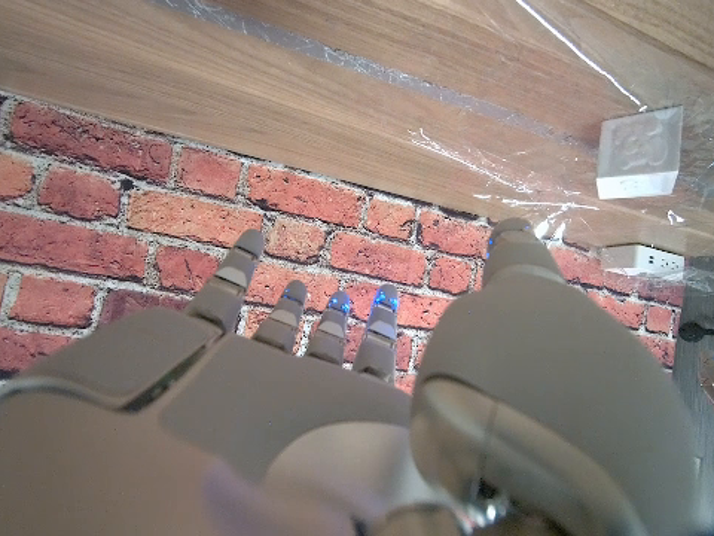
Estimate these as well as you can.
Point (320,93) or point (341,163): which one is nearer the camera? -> point (320,93)
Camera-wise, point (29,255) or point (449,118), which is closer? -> point (449,118)
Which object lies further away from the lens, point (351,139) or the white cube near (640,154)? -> point (351,139)
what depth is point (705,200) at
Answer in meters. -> 0.439
